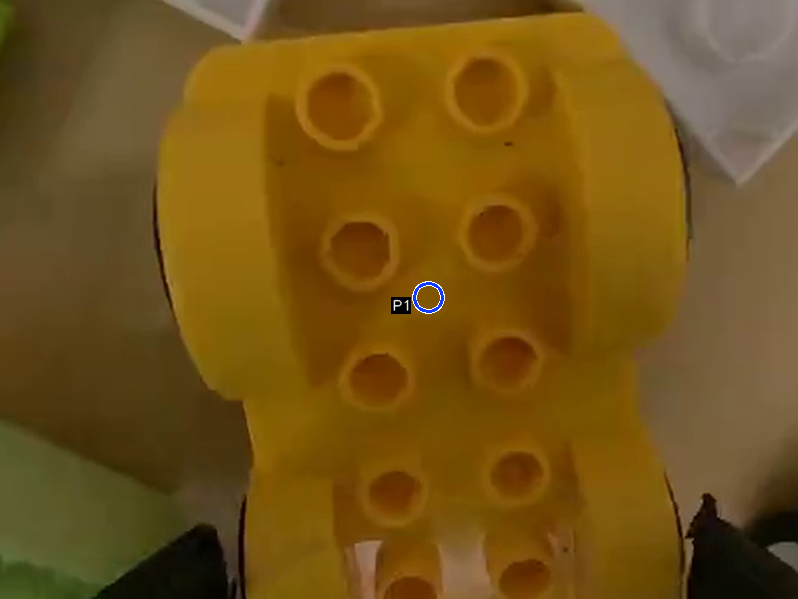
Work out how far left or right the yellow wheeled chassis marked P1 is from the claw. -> Left: 0.4 centimetres.
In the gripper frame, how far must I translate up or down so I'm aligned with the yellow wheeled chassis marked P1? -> Up: 3.9 centimetres.
